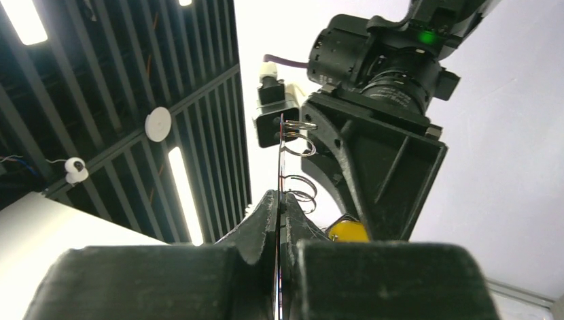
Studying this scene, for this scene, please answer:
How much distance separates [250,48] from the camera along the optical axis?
0.763 metres

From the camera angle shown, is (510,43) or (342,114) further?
(510,43)

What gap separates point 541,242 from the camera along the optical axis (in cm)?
72.2

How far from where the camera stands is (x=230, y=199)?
3420 millimetres

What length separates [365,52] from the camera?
0.268 m

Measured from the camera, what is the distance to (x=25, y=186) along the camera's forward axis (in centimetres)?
142.0

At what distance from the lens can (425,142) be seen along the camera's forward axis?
182 millimetres

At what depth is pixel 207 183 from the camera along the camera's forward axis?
9.524 ft

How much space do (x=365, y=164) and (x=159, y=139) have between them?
2.064 m

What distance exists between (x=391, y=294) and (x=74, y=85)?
6.046ft

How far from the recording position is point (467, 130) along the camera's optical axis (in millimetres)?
657

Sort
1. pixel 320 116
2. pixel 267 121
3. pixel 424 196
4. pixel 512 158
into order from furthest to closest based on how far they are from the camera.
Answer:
pixel 512 158, pixel 267 121, pixel 320 116, pixel 424 196

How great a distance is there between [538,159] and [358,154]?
0.667m

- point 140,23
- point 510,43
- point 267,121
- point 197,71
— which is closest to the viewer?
point 267,121

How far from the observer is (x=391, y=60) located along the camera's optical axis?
0.267 m

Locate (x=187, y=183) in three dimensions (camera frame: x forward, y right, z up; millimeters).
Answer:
(2584, -833, -206)

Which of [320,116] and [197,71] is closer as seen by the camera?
[320,116]

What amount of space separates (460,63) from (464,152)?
0.698ft

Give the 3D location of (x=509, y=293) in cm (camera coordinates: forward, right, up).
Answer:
(82.8, 65.4, -38.2)

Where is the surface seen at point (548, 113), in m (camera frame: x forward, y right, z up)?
(0.577, 0.533, 0.093)

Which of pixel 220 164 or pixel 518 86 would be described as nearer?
pixel 518 86

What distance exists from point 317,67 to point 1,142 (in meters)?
1.659

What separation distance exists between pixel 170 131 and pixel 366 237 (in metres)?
2.259
